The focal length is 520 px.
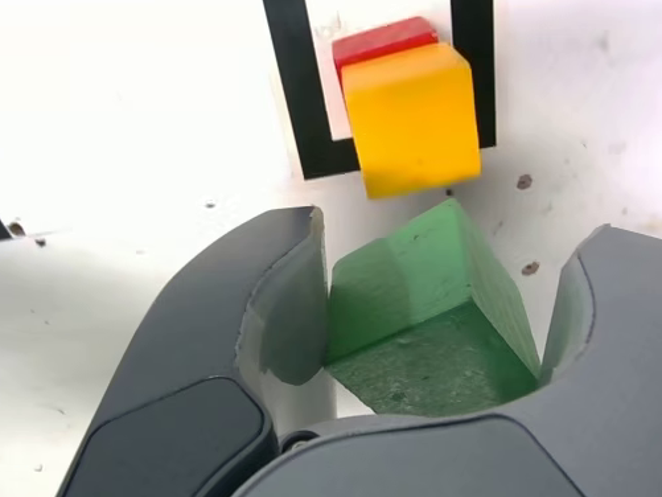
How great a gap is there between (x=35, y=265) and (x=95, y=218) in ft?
0.174

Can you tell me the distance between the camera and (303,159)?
261 millimetres

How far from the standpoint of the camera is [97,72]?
238mm

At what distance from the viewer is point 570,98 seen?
0.246 m

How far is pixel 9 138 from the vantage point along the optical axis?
254mm

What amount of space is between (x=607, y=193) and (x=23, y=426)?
16.33 inches

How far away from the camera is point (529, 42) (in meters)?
0.233

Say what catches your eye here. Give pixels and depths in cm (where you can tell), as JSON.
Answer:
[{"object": "yellow cube", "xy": [411, 122], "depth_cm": 16.7}, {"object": "green cube", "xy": [428, 312]}, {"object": "red cube", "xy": [379, 41], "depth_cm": 20.4}]

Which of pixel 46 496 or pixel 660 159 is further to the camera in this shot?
pixel 46 496

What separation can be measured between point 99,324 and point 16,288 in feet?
0.170

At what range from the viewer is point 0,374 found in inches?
13.40

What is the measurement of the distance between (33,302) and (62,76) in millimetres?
144

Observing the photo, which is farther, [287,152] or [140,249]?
[140,249]

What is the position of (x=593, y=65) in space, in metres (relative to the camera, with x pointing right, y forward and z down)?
(0.120, 0.238, -0.084)

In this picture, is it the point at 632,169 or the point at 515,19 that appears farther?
the point at 632,169

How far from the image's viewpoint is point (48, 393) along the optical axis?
35.0cm

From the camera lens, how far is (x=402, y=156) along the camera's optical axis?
17.3cm

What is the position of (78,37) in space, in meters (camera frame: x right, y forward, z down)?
(-0.114, 0.230, -0.095)
